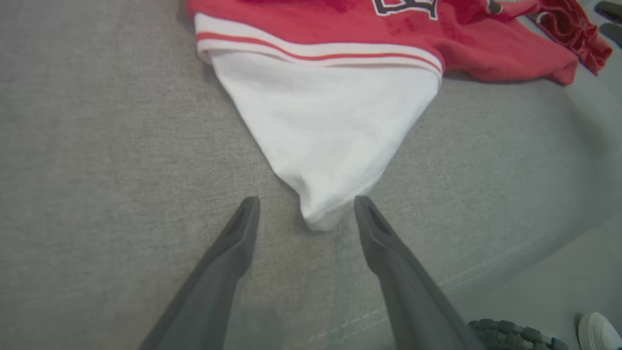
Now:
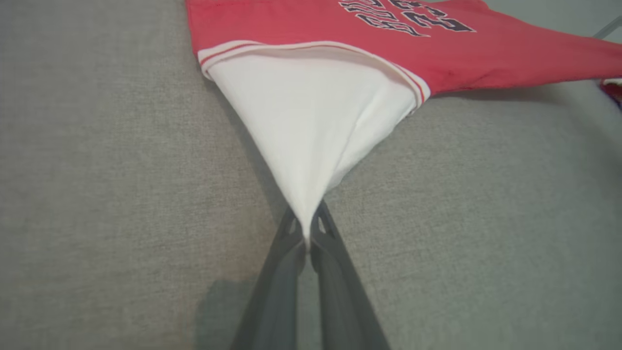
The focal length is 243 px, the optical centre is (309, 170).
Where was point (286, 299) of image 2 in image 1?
on the gripper
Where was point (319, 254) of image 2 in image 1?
on the gripper
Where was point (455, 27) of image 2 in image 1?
out of view
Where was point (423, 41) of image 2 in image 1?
out of view
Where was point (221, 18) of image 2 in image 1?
out of view
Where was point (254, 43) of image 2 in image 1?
out of view
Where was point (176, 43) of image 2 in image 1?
out of view
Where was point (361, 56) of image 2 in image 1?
out of view
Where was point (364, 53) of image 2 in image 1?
out of view
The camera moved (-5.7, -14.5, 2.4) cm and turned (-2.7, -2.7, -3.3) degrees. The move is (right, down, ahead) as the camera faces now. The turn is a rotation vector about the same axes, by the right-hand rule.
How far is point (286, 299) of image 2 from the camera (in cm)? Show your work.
In image 1: it moves with the camera, so can't triangulate
Depth by eye ≈ 6.2 cm
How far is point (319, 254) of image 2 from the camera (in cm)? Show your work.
In image 1: it moves with the camera, so can't triangulate
Depth by eye ≈ 7.5 cm
